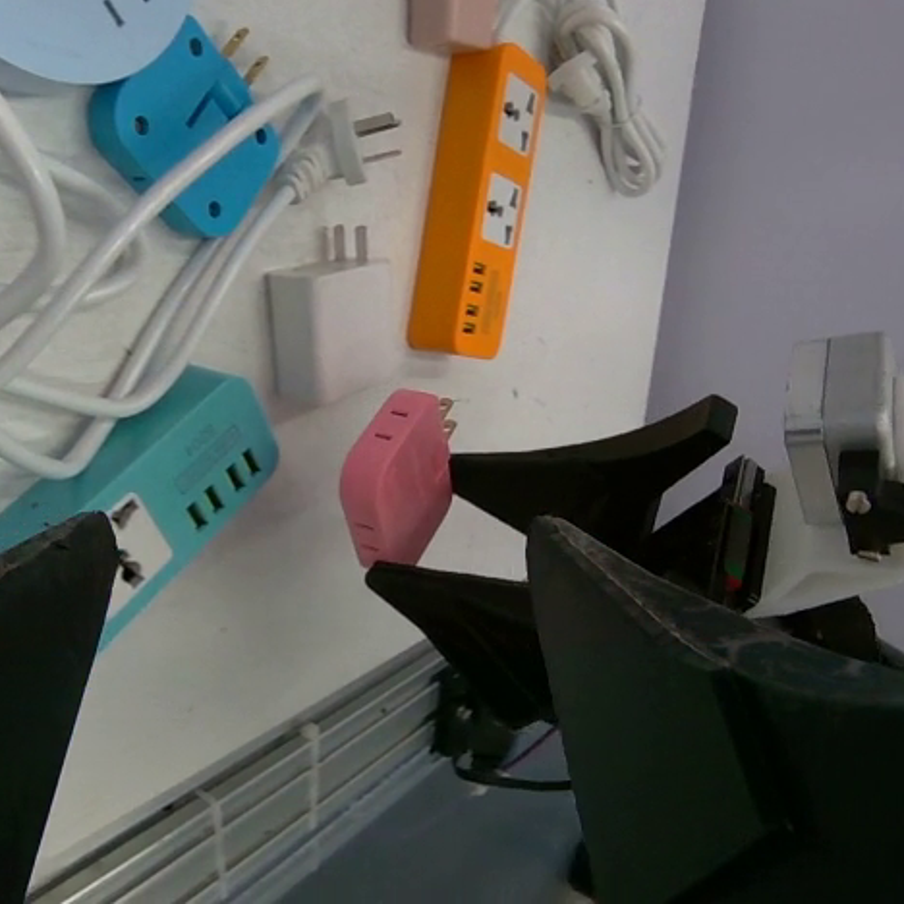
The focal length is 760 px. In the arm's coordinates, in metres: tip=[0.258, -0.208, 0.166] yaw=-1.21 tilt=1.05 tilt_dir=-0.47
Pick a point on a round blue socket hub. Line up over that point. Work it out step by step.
Round blue socket hub: at (39, 33)
Going straight down, the gripper lands at: (5, 439)
Offset right in the picture ≈ 0.020 m
Offset up in the picture ≈ 0.110 m
Picture right, in the arm's axes = (cos(yaw), sin(yaw)) = (cos(-1.21), sin(-1.21)) = (0.353, -0.936)
Picture up, in the arm's axes = (-sin(yaw), cos(yaw)) = (0.936, 0.353)
Move = offset right × picture right + offset up × picture up = 0.020 × (0.353, -0.936) + 0.110 × (0.936, 0.353) = (0.110, 0.020) m
Goal = tip + move = (0.258, -0.208) + (0.110, 0.020) = (0.368, -0.188) m
Distance to move = √(0.110² + 0.020²) = 0.112 m
Lined up before moving (within 0.02 m)? 0.112 ≥ 0.02, so no
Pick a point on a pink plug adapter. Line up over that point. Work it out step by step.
Pink plug adapter: at (395, 470)
Going straight down, the gripper lands at: (5, 439)
Offset right in the picture ≈ 0.104 m
Offset up in the picture ≈ -0.022 m
Picture right, in the arm's axes = (cos(yaw), sin(yaw)) = (cos(-1.21), sin(-1.21)) = (0.353, -0.936)
Picture up, in the arm's axes = (-sin(yaw), cos(yaw)) = (0.936, 0.353)
Move = offset right × picture right + offset up × picture up = 0.104 × (0.353, -0.936) + (-0.022) × (0.936, 0.353) = (0.016, -0.105) m
Goal = tip + move = (0.258, -0.208) + (0.016, -0.105) = (0.274, -0.313) m
Distance to move = √(0.016² + (-0.105)²) = 0.106 m
Lined up before moving (within 0.02 m)? 0.106 ≥ 0.02, so no
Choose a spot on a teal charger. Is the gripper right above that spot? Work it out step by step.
Teal charger: at (176, 468)
Going straight down, the gripper lands at: (5, 439)
Offset right in the picture ≈ 0.060 m
Offset up in the picture ≈ -0.023 m
Picture right, in the arm's axes = (cos(yaw), sin(yaw)) = (cos(-1.21), sin(-1.21)) = (0.353, -0.936)
Picture up, in the arm's axes = (-sin(yaw), cos(yaw)) = (0.936, 0.353)
Move = offset right × picture right + offset up × picture up = 0.060 × (0.353, -0.936) + (-0.023) × (0.936, 0.353) = (0.000, -0.064) m
Goal = tip + move = (0.258, -0.208) + (0.000, -0.064) = (0.258, -0.272) m
Distance to move = √(0.000² + (-0.064)²) = 0.064 m
Lined up (within 0.02 m)? 0.064 ≥ 0.02, so no
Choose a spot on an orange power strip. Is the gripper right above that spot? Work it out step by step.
Orange power strip: at (495, 93)
Going straight down, the gripper lands at: (5, 439)
Offset right in the picture ≈ 0.261 m
Offset up in the picture ≈ 0.127 m
Picture right, in the arm's axes = (cos(yaw), sin(yaw)) = (cos(-1.21), sin(-1.21)) = (0.353, -0.936)
Picture up, in the arm's axes = (-sin(yaw), cos(yaw)) = (0.936, 0.353)
Move = offset right × picture right + offset up × picture up = 0.261 × (0.353, -0.936) + 0.127 × (0.936, 0.353) = (0.211, -0.199) m
Goal = tip + move = (0.258, -0.208) + (0.211, -0.199) = (0.469, -0.407) m
Distance to move = √(0.211² + (-0.199)²) = 0.290 m
Lined up (within 0.02 m)? 0.290 ≥ 0.02, so no
